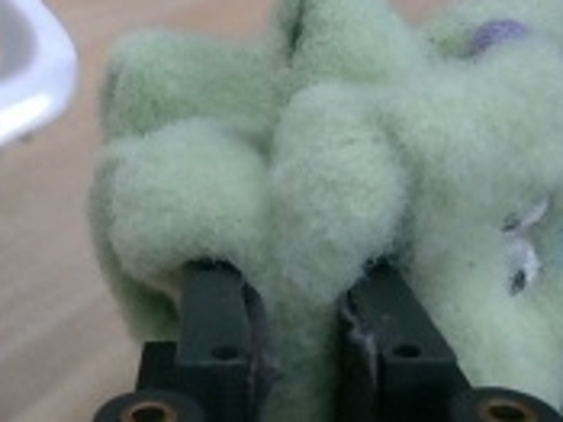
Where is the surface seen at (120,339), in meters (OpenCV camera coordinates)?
(-0.046, 0.037, 0.195)

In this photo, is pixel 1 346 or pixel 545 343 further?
pixel 1 346

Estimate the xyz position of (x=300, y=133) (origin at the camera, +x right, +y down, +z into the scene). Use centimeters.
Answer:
(0.2, -0.9, 8.5)

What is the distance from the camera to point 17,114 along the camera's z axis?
116 millimetres

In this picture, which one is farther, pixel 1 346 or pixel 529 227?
pixel 1 346

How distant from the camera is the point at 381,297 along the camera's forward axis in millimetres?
80

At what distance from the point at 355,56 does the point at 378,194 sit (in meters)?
0.023

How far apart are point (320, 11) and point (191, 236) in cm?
3.6

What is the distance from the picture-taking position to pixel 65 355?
0.604ft

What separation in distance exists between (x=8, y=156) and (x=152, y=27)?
0.311 ft

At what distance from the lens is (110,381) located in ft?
0.613

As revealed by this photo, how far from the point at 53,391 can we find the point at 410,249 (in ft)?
0.406

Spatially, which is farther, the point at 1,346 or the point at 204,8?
the point at 204,8

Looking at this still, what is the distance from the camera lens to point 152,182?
0.280ft

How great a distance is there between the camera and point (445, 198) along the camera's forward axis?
8.6 centimetres

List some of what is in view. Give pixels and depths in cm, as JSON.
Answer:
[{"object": "plush", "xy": [352, 175], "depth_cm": 8.1}]

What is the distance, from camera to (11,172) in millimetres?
208

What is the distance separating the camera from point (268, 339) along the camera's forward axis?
0.271ft
